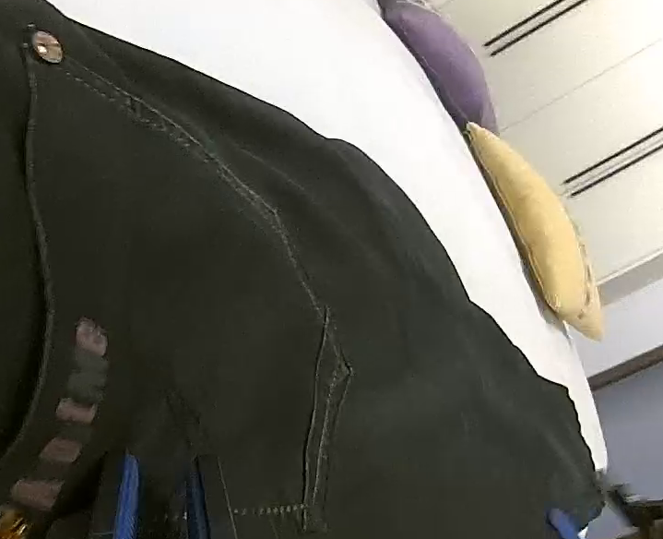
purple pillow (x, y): (443, 57)
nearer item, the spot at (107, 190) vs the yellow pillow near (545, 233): spot at (107, 190)
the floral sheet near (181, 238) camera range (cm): Not in this picture.
